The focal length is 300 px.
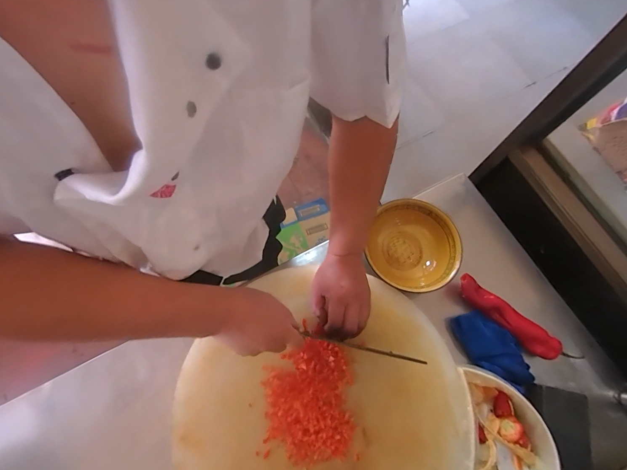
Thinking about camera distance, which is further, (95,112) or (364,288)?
(364,288)

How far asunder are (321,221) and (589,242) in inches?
42.09

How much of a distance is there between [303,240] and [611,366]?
1.132 meters

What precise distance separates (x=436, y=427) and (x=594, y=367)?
0.381 meters

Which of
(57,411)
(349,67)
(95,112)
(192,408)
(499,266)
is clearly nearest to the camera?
(95,112)

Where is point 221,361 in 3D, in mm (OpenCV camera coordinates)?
(-154, 213, 507)

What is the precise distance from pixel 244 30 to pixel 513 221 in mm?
790

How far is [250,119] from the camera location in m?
0.249

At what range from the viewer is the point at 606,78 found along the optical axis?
1.529 feet

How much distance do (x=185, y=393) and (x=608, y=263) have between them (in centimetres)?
78.4

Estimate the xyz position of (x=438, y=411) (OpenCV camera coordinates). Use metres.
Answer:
(0.196, 0.276, 0.472)

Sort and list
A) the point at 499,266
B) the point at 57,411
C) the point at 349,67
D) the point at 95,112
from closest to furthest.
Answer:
the point at 95,112, the point at 349,67, the point at 57,411, the point at 499,266

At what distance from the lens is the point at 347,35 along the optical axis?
25.6 cm

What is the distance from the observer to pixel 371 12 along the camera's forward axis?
23.9cm

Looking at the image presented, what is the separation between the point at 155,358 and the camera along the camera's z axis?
577 millimetres

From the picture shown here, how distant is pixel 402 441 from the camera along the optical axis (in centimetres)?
46.2

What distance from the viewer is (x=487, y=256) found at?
27.55 inches

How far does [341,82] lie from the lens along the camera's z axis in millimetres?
323

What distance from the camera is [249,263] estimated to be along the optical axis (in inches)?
21.80

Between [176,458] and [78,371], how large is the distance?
0.844 ft

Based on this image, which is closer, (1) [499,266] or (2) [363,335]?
(2) [363,335]

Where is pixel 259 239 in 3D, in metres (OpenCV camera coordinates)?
(-0.095, 0.007, 0.532)
